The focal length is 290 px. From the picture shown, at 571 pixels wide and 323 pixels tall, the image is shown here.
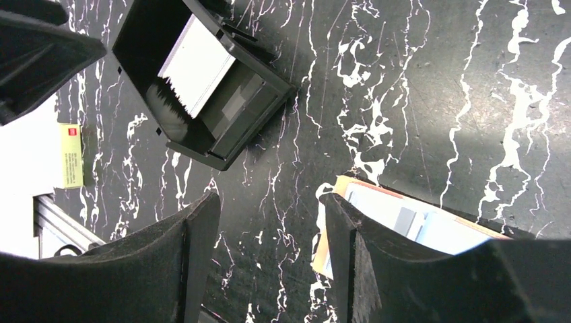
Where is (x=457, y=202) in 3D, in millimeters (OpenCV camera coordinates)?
(136, 30, 230)

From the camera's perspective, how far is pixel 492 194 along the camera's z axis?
0.218 metres

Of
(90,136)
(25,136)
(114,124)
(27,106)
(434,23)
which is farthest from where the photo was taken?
(25,136)

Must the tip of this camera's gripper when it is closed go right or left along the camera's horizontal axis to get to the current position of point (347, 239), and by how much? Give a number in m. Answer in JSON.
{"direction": "right", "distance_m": 0.029}

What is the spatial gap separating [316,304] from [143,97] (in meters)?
0.279

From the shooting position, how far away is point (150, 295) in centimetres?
7.1

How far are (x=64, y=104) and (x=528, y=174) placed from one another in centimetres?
67.7

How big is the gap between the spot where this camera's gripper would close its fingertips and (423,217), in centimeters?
14.9

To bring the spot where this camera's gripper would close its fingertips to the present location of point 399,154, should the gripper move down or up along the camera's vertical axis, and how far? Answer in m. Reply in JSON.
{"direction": "up", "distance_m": 0.026}

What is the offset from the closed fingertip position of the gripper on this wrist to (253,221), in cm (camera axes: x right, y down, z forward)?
(-2.9, 4.8, 18.6)

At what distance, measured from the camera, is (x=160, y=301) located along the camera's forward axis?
77mm

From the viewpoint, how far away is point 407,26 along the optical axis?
0.777ft

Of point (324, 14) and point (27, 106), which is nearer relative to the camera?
point (27, 106)

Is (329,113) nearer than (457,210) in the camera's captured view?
No

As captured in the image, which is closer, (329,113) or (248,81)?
(329,113)

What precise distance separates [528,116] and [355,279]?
0.200m

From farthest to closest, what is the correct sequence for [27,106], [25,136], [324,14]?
[25,136]
[324,14]
[27,106]

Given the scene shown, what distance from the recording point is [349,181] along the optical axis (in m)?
0.263

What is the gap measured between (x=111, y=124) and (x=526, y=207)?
1.731 ft

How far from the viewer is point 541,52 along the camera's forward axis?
0.646 feet

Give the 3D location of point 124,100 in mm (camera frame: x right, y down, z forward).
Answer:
(-244, -97, 439)

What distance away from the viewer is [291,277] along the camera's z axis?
1.035 ft

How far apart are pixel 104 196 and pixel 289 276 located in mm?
365

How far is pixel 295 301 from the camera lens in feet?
1.036

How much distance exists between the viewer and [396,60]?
243 millimetres

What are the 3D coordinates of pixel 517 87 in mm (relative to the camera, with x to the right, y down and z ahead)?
(164, -54, 205)

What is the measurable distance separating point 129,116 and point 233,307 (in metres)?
0.312
